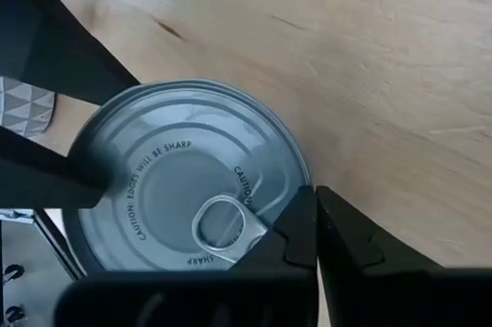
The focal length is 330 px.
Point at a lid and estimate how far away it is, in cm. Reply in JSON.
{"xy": [186, 141], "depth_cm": 10.6}
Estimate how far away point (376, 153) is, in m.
0.118
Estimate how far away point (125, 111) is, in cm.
10.4
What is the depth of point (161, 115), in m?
0.104
